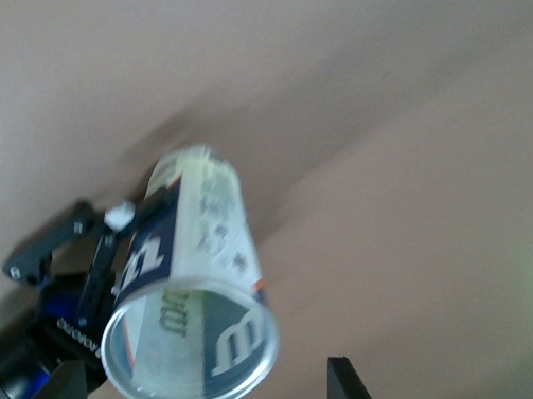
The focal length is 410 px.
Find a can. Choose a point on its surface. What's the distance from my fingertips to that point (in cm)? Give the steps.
Where the fingertips would meet: at (207, 365), depth ≈ 16.4 cm
Can: at (191, 339), depth ≈ 24.8 cm
Forward = object depth − fingertip depth = 24.8 − 16.4 = 8.4 cm
Right of the fingertips ≈ -1.5 cm
Down from the fingertips ≈ 1.4 cm
Straight-line distance = √(forward² + right² + down²) = √(8.4² + (-1.5)² + 1.4²) = 8.6 cm
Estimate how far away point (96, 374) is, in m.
0.26
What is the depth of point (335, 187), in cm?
38.3
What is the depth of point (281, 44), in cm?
32.0
